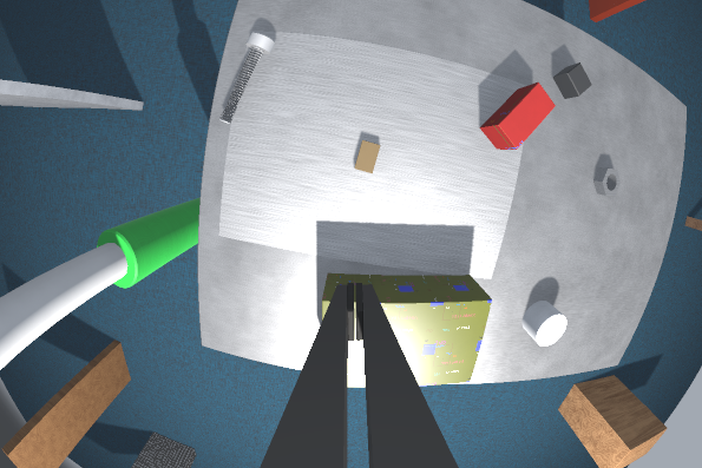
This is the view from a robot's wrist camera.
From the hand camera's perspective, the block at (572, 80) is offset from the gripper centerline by 12.2 centimeters up.
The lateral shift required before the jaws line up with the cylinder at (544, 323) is 25.2 centimeters right.
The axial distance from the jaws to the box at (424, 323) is 13.5 centimeters.
